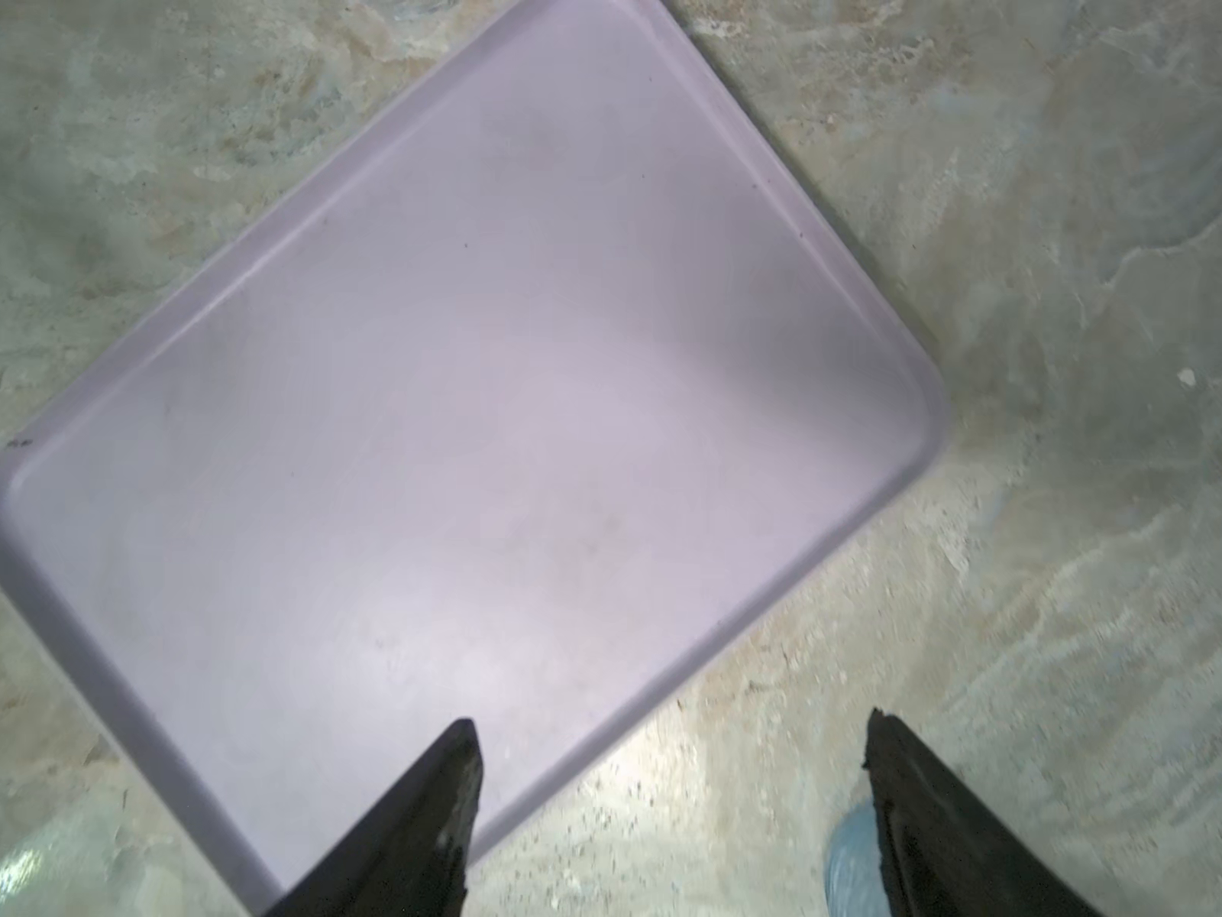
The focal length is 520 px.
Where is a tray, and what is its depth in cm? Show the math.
Location: (537, 393)
Edges: (119, 745), (793, 181)
Span in the image = √((793 - 119)² + (745 - 181)²) = 879 px
Real span ≈ 39.7 cm
Distance from the camera = focal length × real span / span in the image = 520 × 39.7 / 879 = 23.5 cm
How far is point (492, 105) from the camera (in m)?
0.239
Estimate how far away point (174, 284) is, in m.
0.240
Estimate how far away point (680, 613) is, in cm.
23.8
